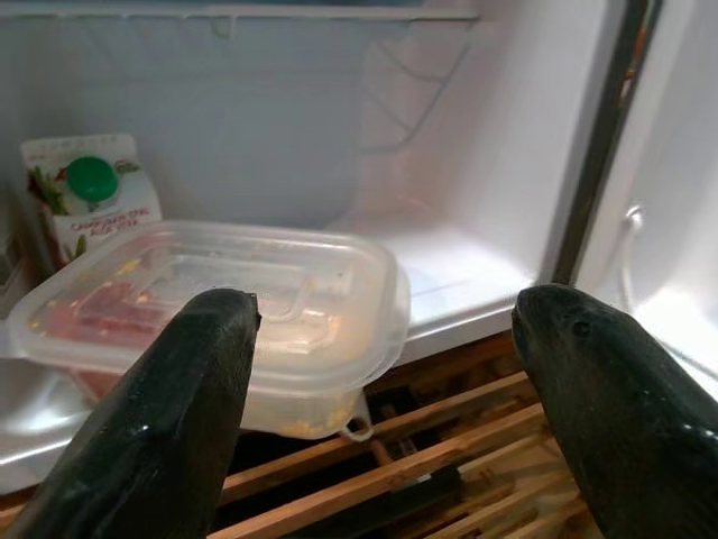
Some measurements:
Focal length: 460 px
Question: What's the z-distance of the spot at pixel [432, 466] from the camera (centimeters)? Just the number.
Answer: 26.9

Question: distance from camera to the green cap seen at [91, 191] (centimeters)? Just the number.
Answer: 30.0

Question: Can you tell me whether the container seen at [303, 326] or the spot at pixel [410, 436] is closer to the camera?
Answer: container seen at [303, 326]

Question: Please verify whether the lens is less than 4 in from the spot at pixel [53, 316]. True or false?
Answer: false

